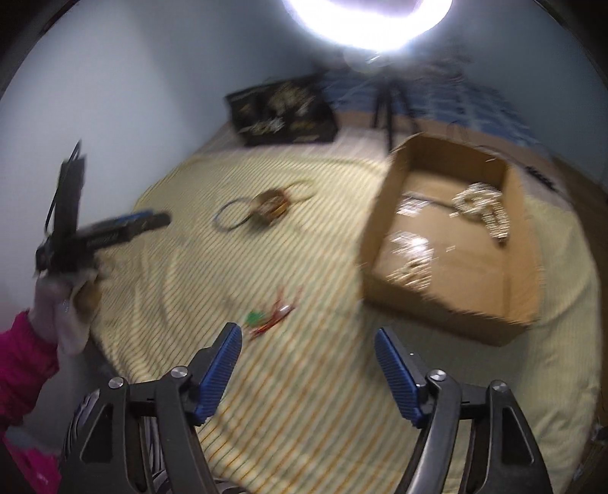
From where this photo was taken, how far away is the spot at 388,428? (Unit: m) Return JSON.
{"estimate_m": 0.152}
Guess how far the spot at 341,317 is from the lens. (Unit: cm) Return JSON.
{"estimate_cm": 22.1}
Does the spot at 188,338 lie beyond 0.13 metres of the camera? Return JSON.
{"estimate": true}
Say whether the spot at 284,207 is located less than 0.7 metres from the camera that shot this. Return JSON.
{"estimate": true}
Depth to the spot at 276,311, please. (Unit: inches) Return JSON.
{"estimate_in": 9.5}
